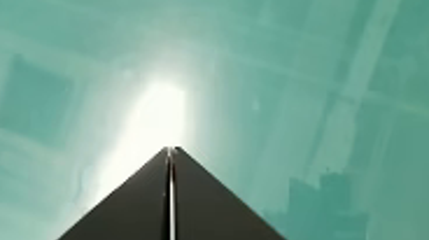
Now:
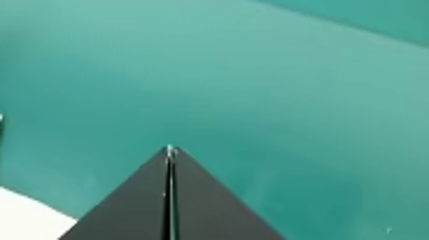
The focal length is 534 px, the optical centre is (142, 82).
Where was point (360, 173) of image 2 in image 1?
out of view
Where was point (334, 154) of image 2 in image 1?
out of view
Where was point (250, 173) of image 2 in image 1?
out of view
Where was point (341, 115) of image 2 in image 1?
out of view
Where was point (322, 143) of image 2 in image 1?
out of view
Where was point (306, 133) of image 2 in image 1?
out of view
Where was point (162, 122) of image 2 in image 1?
out of view
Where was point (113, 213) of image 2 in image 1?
on the gripper
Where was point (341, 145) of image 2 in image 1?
out of view
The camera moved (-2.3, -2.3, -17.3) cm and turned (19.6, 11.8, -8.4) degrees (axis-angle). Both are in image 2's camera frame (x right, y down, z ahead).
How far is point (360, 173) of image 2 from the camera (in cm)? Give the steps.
In image 1: out of view, so can't triangulate
Depth ≈ 57.6 cm
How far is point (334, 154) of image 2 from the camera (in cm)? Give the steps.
In image 1: out of view, so can't triangulate
Depth ≈ 58.8 cm
